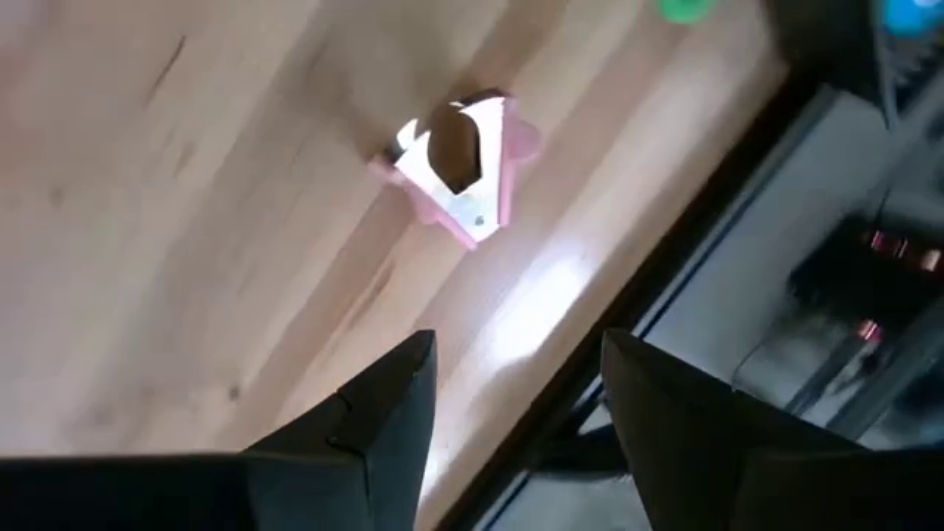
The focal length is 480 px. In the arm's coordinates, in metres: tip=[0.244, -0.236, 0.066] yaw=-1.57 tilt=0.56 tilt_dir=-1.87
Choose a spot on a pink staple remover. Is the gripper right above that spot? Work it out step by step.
Pink staple remover: at (474, 211)
Going straight down, the gripper lands at: (397, 226)
Error right in the picture ≈ 0.024 m
Error up in the picture ≈ 0.005 m
Picture right, in the arm's axes = (cos(yaw), sin(yaw)) = (cos(-1.57), sin(-1.57)) = (0.001, -1.000)
Picture up, in the arm's axes = (-sin(yaw), cos(yaw)) = (1.000, 0.001)
Move = error right * picture right + error up * picture up = 0.024 * (0.001, -1.000) + 0.005 * (1.000, 0.001) = (0.005, -0.024) m
Target = tip + move = (0.244, -0.236) + (0.005, -0.024) = (0.249, -0.260) m
Distance to move = sqrt(0.005^2 + (-0.024)^2) = 0.025 m
Lined up (within 0.02 m)? 0.025 >= 0.02, so no
